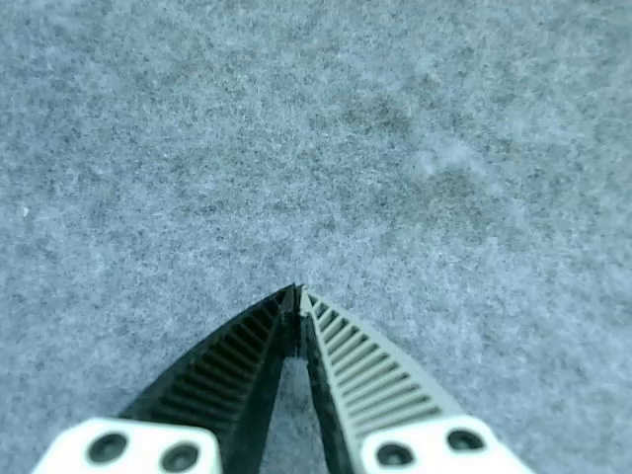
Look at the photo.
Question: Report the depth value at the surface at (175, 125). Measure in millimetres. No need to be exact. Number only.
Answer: 140

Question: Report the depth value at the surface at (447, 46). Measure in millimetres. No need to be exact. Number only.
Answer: 139

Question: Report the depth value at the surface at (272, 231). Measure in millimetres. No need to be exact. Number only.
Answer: 135

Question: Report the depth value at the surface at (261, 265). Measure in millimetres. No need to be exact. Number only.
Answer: 133

